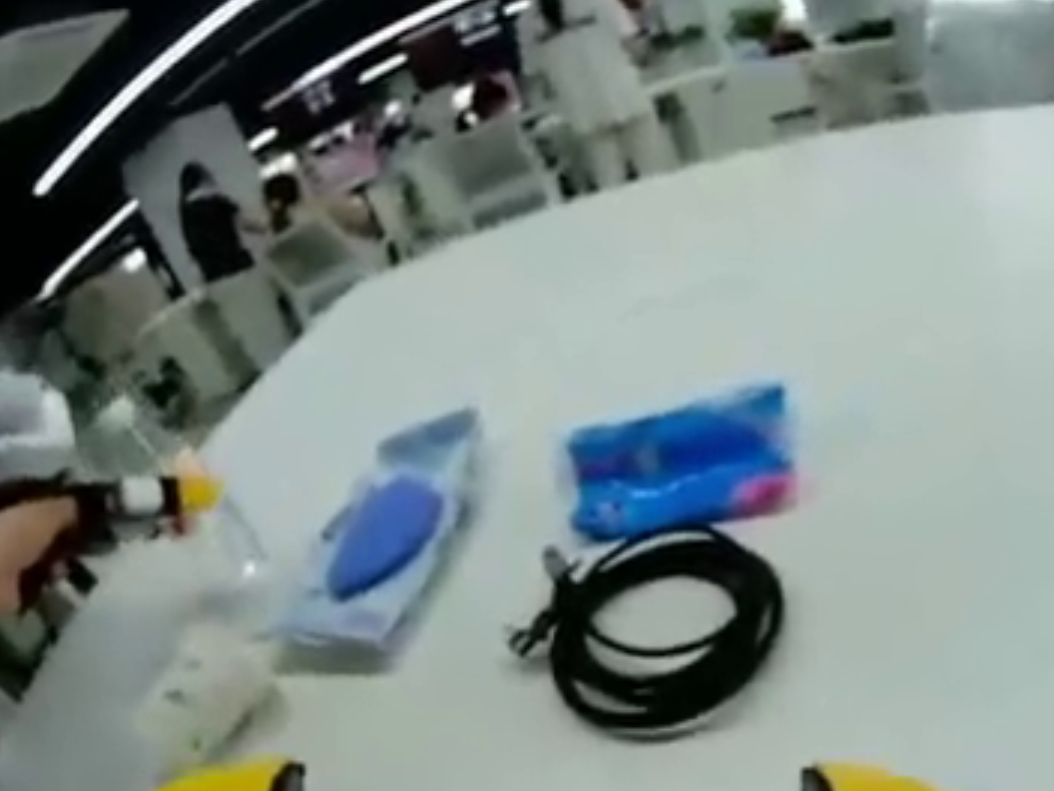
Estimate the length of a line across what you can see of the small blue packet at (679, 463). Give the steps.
Actual size: about 12.6 cm
Endpoints: (575, 482), (787, 445)
Size in the image = sqrt((787 - 575)^2 + (482 - 445)^2) = 215 px
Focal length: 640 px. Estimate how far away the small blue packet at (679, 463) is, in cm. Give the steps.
Distance = focal length * actual size / size in the image = 640 * 12.6 / 215 = 37.5 cm
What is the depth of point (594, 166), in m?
2.662
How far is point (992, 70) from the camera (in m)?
2.153
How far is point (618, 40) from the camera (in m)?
2.297
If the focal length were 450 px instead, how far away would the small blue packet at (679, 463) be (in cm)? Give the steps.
Distance = focal length * actual size / size in the image = 450 * 12.6 / 215 = 26.4 cm
